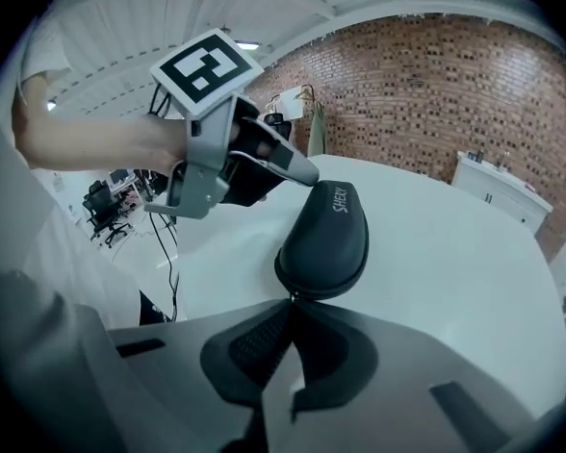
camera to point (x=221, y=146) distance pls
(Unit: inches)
3.9 inches

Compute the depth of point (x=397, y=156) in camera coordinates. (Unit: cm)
144.1 centimetres

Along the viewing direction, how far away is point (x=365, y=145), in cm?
173.0 centimetres

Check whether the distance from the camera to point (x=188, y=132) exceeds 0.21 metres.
no

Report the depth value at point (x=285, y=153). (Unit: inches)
5.0 inches

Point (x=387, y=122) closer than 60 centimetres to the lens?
no

